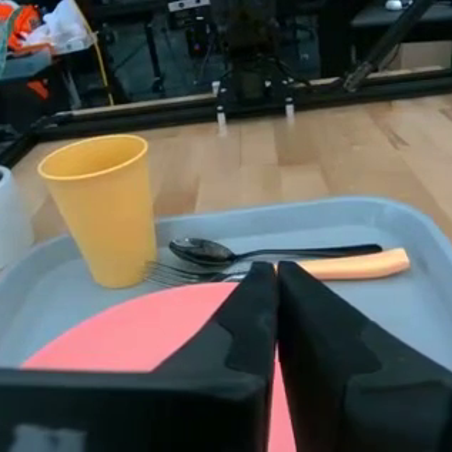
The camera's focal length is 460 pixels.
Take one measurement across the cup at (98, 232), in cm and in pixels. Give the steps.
Physical size ≈ 11.9 cm
Edges: (91, 138), (103, 286)
Size in the image = √((103 − 91)² + (286 − 138)²) = 148 px
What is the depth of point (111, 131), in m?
0.769
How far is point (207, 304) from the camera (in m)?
0.329
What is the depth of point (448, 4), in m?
1.003
